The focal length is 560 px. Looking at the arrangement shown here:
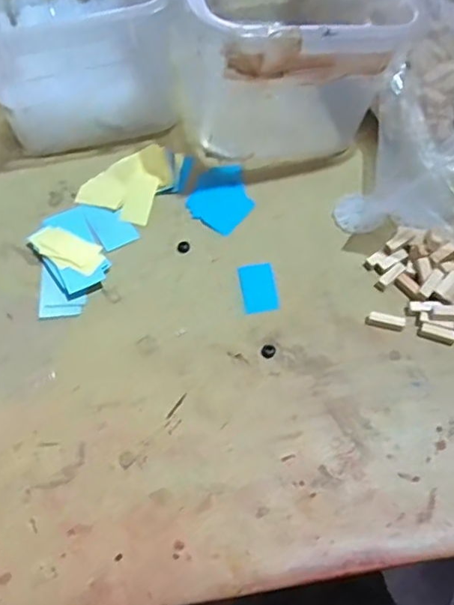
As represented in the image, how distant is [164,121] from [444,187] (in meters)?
0.248

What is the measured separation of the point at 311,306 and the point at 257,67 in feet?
0.565

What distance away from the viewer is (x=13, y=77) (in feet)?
1.632

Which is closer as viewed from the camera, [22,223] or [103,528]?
[103,528]

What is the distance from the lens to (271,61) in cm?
38.7

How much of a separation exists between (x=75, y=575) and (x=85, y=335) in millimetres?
165

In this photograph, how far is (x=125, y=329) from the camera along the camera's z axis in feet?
1.372

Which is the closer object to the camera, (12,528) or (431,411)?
(12,528)

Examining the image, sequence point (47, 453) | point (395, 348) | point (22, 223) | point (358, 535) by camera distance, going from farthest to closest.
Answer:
point (22, 223) → point (395, 348) → point (47, 453) → point (358, 535)

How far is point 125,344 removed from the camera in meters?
0.412

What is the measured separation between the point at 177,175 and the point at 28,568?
12.80 inches

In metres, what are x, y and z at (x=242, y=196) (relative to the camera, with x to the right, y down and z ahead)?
(0.013, -0.091, 0.487)

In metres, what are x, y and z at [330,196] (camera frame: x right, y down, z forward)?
(0.089, -0.090, 0.482)

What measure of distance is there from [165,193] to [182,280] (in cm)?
8.8

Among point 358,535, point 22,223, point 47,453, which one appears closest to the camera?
point 358,535

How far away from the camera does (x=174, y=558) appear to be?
1.077 feet

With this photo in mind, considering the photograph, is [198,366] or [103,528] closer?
[103,528]

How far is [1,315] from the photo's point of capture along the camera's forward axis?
1.399ft

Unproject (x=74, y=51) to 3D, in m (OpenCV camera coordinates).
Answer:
(-0.131, -0.215, 0.493)

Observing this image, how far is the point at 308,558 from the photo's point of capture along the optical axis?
326mm

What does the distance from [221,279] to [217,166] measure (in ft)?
0.392

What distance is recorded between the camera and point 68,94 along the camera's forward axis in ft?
1.668

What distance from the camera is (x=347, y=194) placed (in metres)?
0.481
